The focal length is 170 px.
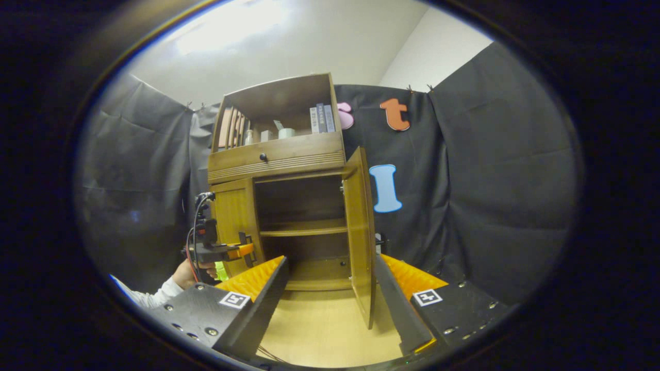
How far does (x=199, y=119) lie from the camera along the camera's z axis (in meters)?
0.824

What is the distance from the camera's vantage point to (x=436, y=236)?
841 mm

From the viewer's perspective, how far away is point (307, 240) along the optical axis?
2.948ft

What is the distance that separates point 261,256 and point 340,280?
370mm

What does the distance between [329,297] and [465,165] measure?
1.032m

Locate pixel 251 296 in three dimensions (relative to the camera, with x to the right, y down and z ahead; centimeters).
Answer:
(-4.9, 7.5, 7.2)

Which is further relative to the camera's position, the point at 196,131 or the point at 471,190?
the point at 196,131

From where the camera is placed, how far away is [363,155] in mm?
262

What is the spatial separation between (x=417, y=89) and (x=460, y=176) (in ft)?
3.150

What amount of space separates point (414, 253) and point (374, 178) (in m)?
0.585

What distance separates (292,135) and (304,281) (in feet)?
2.490

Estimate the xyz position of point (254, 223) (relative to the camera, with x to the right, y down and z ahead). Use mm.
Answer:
(-256, 130, 498)

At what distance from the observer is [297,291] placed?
60.2 centimetres

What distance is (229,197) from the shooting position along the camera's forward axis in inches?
20.62

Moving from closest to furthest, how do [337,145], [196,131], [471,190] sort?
[337,145]
[471,190]
[196,131]

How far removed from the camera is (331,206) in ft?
2.938

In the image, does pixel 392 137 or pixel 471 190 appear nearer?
pixel 471 190

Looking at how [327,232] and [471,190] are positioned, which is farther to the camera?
[471,190]

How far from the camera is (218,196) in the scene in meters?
0.527

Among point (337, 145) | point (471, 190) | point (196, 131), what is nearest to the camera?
point (337, 145)

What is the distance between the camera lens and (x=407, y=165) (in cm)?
88.0

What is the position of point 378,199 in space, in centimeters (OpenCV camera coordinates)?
(25.7, 5.9, 86.9)

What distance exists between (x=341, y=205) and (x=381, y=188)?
9.67 inches
